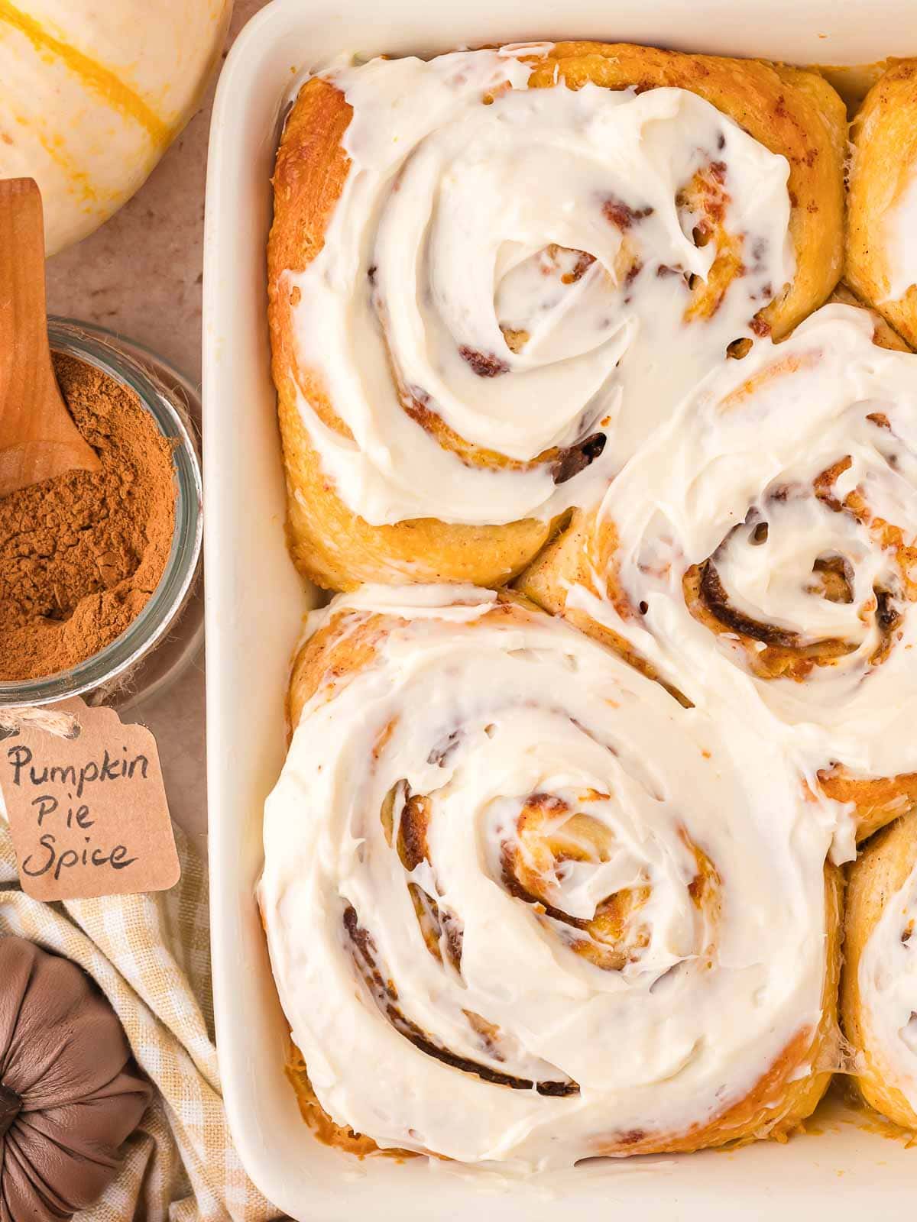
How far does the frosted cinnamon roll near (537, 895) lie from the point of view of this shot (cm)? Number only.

31.5

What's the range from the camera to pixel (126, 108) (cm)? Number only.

33.5

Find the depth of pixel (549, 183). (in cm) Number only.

31.3

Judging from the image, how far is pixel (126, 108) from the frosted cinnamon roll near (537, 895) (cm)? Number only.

15.4

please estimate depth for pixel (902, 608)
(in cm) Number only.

31.8

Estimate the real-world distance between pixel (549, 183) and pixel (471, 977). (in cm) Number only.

13.0

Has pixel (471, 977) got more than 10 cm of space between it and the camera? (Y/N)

Y.

